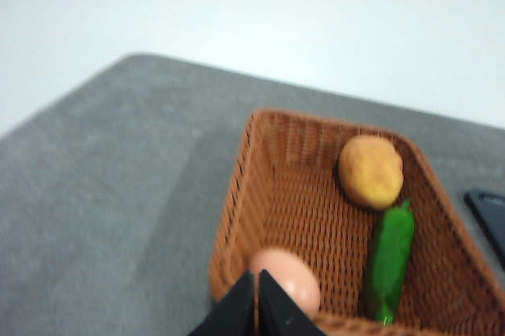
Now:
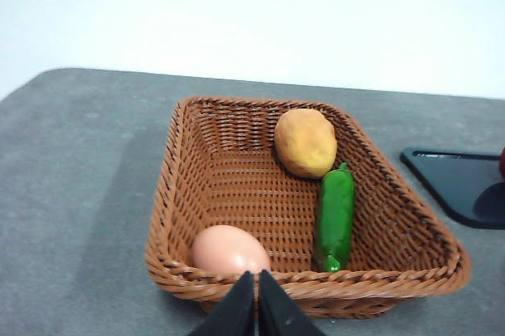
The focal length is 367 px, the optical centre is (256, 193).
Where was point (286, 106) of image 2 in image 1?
[356, 129]
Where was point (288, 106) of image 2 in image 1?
[358, 130]
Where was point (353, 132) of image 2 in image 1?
[423, 172]
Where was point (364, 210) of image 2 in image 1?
[420, 254]
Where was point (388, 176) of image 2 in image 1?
[453, 228]
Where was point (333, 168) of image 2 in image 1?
[395, 203]
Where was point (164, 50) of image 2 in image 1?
[242, 49]
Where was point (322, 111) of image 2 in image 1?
[392, 141]
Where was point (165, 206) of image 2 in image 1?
[230, 222]
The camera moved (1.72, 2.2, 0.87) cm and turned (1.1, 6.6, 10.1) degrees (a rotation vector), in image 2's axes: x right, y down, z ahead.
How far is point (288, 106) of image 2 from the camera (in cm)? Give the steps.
In image 1: (358, 130)
Lens distortion: small
Corrected for the turn = (358, 130) rotated by (-1.1, -6.6, -10.1) degrees = (302, 126)
Disparity in y = 126 - 106 = 20 px
Pixels from centre = 126 - 193 = -67 px
Depth = (focal length * move down - pixels from centre * move ahead) / disparity = (367 * 2.2 - (-67) * 0.87) / 20 = (807.4 - (-58.29)) / 20 = 865.69 / 20 = 43.3 cm
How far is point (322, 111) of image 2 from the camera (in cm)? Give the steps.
In image 1: (392, 141)
Lens distortion: small
Corrected for the turn = (392, 141) rotated by (-1.1, -6.6, -10.1) degrees = (336, 131)
Disparity in y = 131 - 111 = 20 px
Pixels from centre = 131 - 193 = -62 px
Depth = (focal length * move down - pixels from centre * move ahead) / disparity = (367 * 2.2 - (-62) * 0.87) / 20 = (807.4 - (-53.94)) / 20 = 861.34 / 20 = 43.1 cm
